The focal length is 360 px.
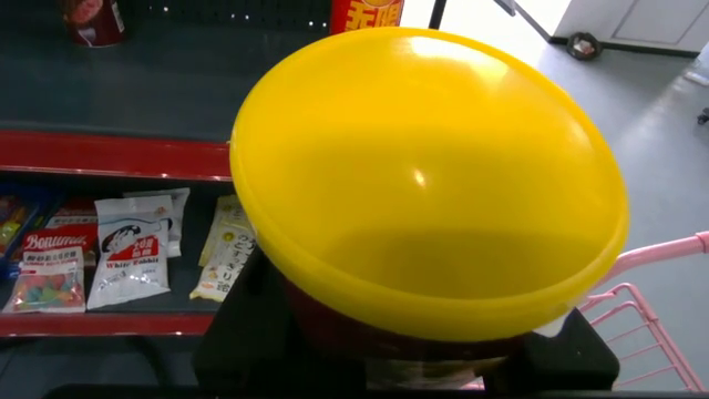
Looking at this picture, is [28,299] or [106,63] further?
[28,299]

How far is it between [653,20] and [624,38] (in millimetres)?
254

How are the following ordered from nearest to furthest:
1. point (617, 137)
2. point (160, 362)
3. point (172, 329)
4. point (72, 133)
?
point (72, 133)
point (172, 329)
point (160, 362)
point (617, 137)

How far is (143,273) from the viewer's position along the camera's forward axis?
2.260ft

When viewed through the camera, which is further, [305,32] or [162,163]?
[305,32]

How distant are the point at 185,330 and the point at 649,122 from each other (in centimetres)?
311.1

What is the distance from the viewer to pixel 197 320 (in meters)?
0.686

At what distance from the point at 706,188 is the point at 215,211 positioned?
2761 millimetres

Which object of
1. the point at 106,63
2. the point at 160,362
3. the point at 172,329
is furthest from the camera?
the point at 160,362

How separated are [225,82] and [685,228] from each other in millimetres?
2445

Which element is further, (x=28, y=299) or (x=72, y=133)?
(x=28, y=299)

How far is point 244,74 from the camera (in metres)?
0.469

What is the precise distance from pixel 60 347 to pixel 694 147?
3.440 metres

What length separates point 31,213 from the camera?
0.735m

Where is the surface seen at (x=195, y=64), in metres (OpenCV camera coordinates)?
(-0.205, -0.180, 0.473)

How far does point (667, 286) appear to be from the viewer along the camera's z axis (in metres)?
1.530

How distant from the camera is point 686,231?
6.256ft

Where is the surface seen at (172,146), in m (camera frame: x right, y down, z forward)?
(-0.181, -0.055, 0.363)

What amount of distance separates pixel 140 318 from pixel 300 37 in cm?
58.0

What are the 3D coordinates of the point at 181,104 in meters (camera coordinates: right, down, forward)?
(-0.193, -0.109, 0.407)

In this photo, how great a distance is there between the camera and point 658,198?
204.0cm

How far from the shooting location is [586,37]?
3.190 m

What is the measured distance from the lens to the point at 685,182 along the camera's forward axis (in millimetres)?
2156
